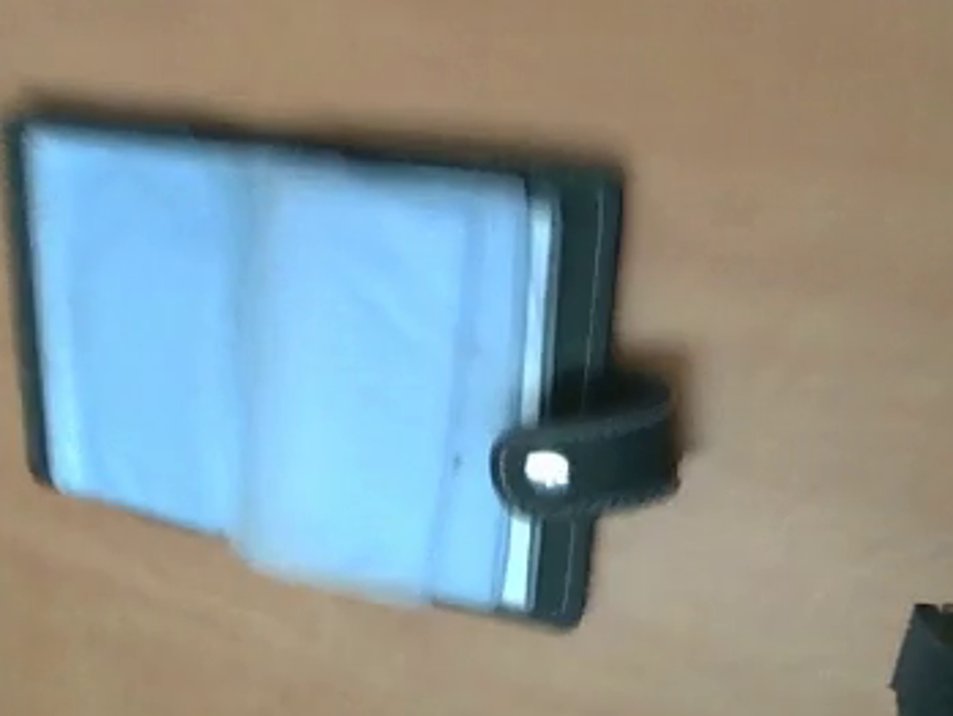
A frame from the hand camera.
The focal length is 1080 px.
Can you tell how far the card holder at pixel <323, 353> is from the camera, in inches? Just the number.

9.5

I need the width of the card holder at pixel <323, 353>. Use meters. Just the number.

0.103

